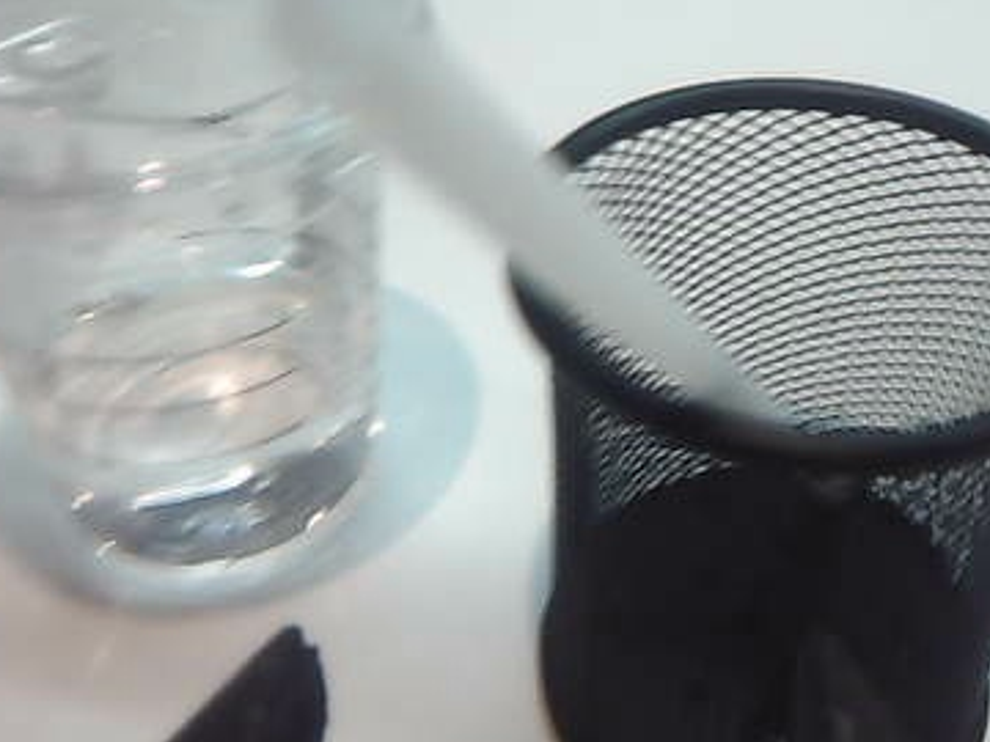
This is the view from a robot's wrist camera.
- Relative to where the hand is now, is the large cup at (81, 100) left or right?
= left
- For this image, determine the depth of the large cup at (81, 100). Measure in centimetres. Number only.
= 18.1
